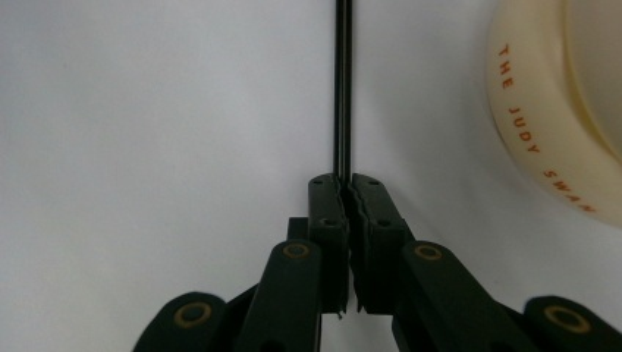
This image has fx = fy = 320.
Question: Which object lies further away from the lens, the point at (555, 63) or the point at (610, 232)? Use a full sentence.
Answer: Of the pair the point at (555, 63) and the point at (610, 232), the one farther out is the point at (610, 232).

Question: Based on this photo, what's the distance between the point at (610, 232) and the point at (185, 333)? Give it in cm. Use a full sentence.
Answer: Measured point to point, the point at (610, 232) and the point at (185, 333) are 13.3cm apart.

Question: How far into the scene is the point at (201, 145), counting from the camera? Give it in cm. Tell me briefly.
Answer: The camera is separated from the point at (201, 145) by 11.1cm.

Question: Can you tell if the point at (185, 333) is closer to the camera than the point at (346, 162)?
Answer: yes

